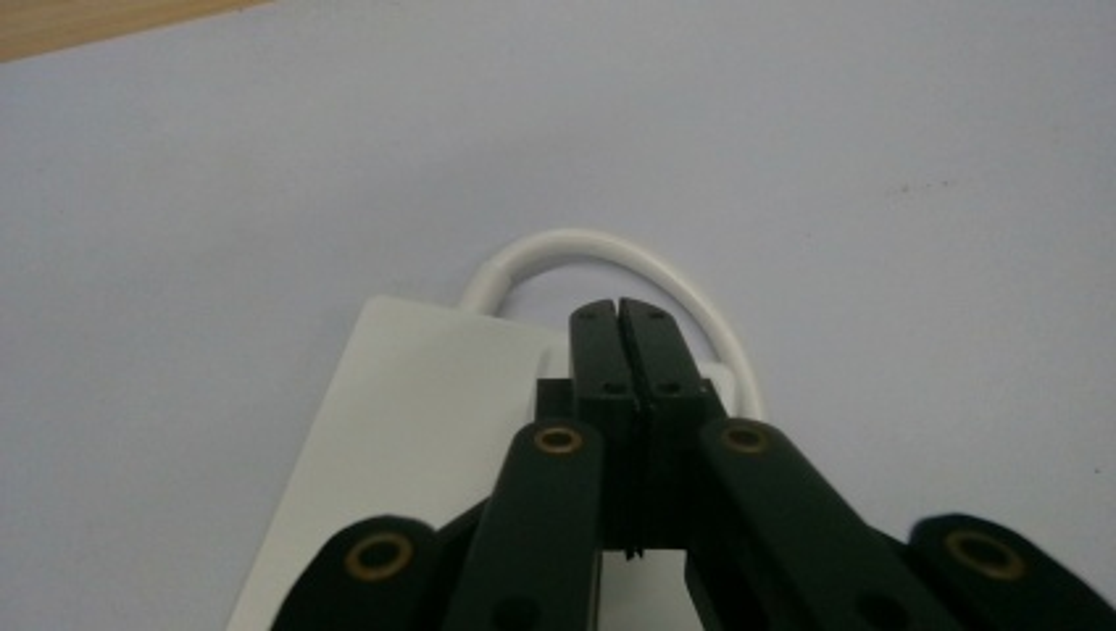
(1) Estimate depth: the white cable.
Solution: The depth at the white cable is 15.6 cm.
